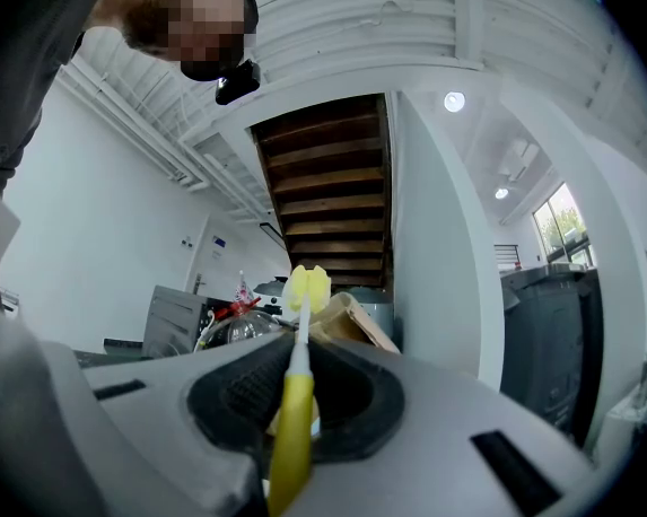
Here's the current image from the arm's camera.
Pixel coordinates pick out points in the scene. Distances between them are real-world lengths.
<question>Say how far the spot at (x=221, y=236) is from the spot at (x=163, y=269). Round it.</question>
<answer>110 cm.</answer>
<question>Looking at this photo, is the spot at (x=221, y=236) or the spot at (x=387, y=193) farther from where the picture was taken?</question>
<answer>The spot at (x=221, y=236).</answer>
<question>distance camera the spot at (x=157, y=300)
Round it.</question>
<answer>65 cm.</answer>
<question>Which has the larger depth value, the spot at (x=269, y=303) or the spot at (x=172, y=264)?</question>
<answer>The spot at (x=172, y=264).</answer>
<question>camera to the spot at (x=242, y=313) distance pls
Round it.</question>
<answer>65 cm.</answer>
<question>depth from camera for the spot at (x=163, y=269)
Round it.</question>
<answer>159 cm.</answer>
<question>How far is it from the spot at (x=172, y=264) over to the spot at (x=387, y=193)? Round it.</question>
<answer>269 cm.</answer>
